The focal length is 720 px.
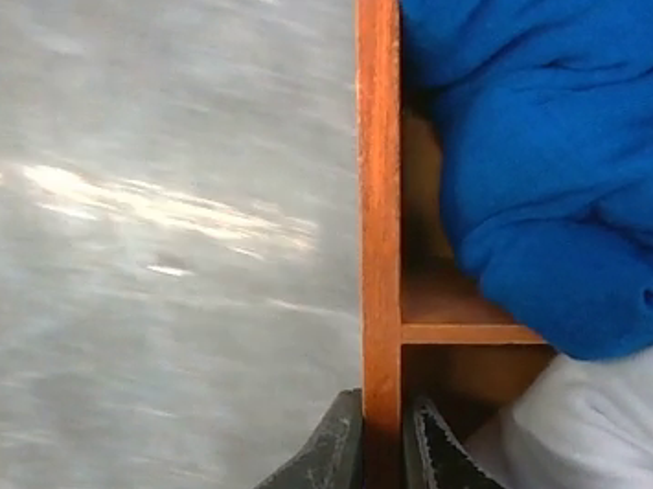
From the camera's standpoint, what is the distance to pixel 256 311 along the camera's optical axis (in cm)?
17.3

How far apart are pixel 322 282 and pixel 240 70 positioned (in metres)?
0.050

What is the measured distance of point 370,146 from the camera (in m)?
0.115

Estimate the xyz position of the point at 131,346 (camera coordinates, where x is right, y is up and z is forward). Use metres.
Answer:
(-0.047, -0.025, 0.178)

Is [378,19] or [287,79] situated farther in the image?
[287,79]

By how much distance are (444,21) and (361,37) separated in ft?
0.042

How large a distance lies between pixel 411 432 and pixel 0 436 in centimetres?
12.0

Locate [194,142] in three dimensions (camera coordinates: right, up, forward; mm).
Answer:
(-29, 22, 166)

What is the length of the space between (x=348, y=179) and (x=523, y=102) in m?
0.060

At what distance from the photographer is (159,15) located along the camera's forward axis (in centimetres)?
16.1

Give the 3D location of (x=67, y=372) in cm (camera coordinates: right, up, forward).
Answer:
(-6.4, -3.2, 18.1)

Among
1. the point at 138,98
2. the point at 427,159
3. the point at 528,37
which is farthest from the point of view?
the point at 138,98

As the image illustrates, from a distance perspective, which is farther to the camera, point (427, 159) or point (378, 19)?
point (427, 159)

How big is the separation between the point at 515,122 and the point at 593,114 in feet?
0.037

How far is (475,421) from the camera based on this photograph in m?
0.159

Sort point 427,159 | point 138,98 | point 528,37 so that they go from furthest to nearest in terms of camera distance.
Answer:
point 138,98 → point 427,159 → point 528,37

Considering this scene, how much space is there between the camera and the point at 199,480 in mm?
184

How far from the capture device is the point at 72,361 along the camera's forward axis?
0.593 ft

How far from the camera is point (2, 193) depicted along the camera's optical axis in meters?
0.173

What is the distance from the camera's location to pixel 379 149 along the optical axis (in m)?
0.115

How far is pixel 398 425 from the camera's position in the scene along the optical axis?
12.4 centimetres

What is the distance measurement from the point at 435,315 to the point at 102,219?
88 mm

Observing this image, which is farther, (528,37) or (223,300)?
(223,300)
